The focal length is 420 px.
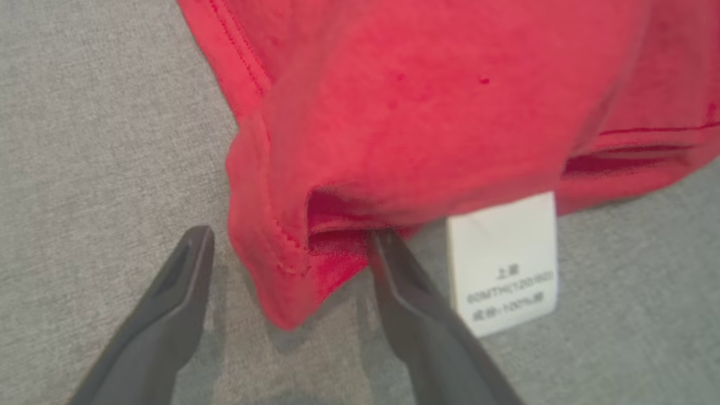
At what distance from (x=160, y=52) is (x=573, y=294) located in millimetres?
170

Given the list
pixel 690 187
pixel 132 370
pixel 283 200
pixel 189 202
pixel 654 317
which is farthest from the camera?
pixel 690 187

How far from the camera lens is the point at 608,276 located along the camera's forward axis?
149mm

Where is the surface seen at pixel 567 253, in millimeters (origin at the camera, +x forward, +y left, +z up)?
(149, -68, -17)

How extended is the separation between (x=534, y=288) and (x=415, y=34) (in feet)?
0.214

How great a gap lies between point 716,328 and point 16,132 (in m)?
0.247

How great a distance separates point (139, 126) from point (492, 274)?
0.393 ft

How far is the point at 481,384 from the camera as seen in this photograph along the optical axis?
67mm

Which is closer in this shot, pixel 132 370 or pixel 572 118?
pixel 132 370

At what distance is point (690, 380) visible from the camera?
0.143 meters

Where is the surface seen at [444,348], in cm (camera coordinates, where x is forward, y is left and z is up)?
(7.3, -1.4, -2.5)

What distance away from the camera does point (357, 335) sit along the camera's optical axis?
0.120 meters

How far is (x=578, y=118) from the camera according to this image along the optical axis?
0.099m

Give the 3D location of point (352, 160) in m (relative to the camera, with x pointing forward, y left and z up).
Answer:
(0.084, 0.002, 0.008)

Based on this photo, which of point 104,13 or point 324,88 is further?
point 104,13

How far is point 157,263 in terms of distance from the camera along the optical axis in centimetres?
11.5

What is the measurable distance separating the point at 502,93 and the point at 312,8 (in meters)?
0.083

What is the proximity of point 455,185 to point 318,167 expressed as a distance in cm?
2.9

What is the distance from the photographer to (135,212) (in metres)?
0.121

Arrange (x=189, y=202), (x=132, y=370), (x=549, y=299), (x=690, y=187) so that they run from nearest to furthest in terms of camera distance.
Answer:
(x=132, y=370) < (x=549, y=299) < (x=189, y=202) < (x=690, y=187)

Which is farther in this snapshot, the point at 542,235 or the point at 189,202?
the point at 189,202

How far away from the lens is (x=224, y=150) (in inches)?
5.39

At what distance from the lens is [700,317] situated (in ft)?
0.501
